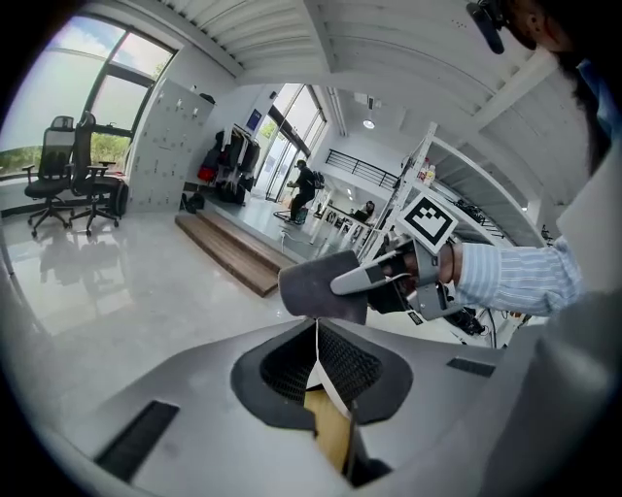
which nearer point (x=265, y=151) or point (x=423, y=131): Point (x=265, y=151).
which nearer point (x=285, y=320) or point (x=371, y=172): Point (x=285, y=320).
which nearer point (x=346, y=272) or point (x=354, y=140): Point (x=346, y=272).
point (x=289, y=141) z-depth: 4.38 meters.
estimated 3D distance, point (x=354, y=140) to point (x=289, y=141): 3.55 meters.
